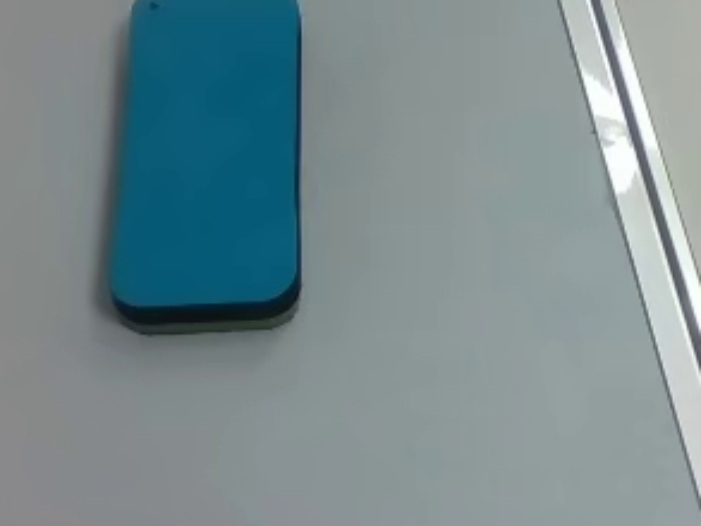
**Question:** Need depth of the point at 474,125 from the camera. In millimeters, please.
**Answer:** Approximately 443 millimeters.

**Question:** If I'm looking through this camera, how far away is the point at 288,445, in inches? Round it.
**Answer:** Estimated at 15 inches.

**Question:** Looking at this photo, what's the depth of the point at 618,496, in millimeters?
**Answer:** About 380 millimeters from the camera.

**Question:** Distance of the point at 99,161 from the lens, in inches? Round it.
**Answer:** The point at 99,161 sits about 17 inches away.

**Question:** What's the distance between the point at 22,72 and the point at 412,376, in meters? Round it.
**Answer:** Estimated: 0.16 meters.

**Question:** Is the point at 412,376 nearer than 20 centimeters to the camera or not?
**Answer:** No.

